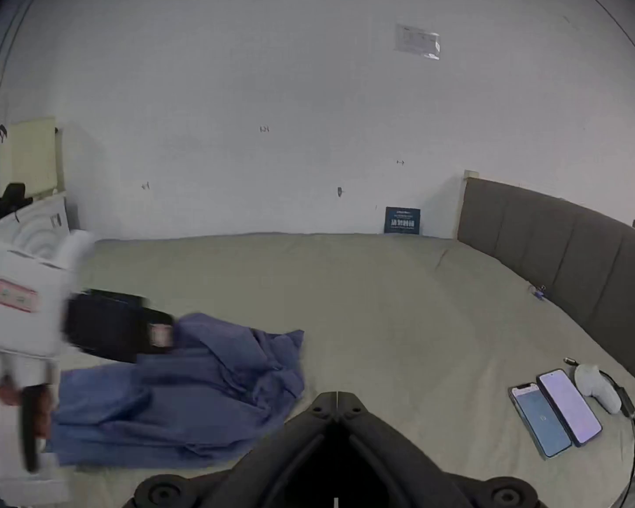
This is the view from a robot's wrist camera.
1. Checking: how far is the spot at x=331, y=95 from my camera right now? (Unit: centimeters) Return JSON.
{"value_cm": 96.2}
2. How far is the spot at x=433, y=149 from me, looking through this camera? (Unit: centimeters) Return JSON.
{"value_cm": 103.3}
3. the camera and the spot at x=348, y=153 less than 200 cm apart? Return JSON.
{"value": true}
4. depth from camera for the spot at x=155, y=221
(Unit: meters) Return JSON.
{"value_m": 1.123}
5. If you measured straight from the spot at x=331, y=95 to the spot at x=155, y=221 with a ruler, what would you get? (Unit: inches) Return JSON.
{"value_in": 40.5}
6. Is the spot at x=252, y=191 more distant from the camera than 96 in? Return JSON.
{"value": false}
